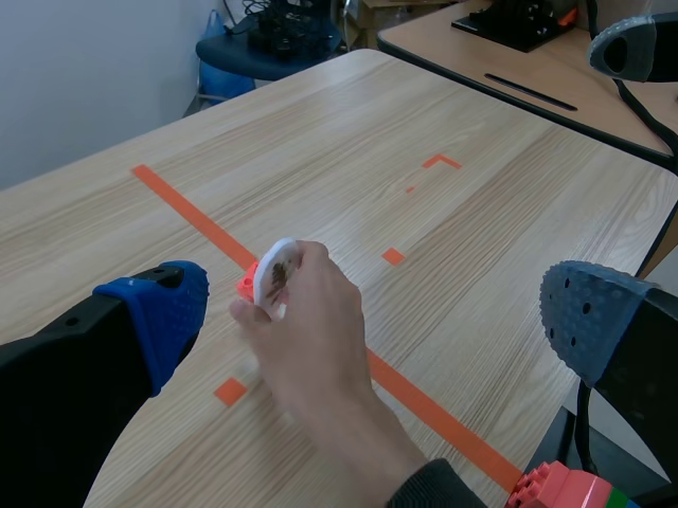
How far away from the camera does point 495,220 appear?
0.504 m

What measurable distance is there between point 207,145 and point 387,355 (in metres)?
0.387

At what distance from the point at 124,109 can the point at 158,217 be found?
1081mm

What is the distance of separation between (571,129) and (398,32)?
0.444 meters

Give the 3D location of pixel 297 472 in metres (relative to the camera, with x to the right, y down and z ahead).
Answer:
(-0.033, 0.154, 0.303)

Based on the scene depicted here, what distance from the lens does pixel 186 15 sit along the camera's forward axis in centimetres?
171.0

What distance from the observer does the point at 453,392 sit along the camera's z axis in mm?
352

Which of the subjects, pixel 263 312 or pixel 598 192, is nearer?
pixel 263 312

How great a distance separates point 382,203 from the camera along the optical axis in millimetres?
511

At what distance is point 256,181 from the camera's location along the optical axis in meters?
0.524

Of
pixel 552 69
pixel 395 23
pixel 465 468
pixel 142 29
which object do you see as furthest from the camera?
pixel 395 23

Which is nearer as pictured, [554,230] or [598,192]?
[554,230]

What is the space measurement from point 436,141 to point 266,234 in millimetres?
308

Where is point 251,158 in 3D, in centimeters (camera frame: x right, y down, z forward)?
(-12.2, -14.0, 55.6)

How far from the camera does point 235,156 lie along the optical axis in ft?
1.828

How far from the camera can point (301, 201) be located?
1.653 ft

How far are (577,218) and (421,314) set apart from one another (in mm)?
266

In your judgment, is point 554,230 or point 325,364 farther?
point 554,230

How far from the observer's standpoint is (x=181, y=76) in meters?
1.725

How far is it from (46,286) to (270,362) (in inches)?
10.99

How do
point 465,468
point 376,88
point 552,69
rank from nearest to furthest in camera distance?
point 465,468 < point 376,88 < point 552,69

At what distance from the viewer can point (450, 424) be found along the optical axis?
0.333 metres

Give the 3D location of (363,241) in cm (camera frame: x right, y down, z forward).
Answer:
(2.3, -2.3, 46.4)
